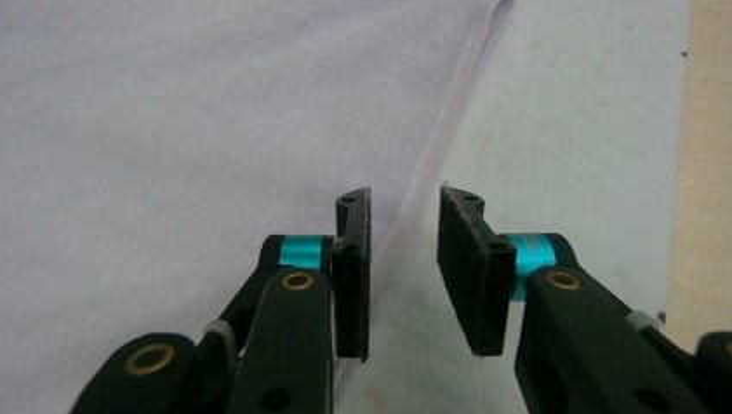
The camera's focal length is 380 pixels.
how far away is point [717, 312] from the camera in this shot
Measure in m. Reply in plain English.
Measured from the camera, point [717, 312] is 0.117 metres away.
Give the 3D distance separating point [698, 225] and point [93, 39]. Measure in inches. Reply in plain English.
Measured in 3D, the distance from point [698, 225] to point [93, 39] is 12.4 inches.
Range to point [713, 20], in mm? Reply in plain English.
The range from the camera to point [713, 20] is 179 millimetres.
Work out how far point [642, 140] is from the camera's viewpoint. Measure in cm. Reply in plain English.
Point [642, 140] appears at a camera distance of 14.8 centimetres.
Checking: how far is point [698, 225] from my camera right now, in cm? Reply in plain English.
From the lens, point [698, 225] is about 13.0 centimetres away.
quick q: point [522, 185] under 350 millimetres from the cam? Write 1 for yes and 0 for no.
1
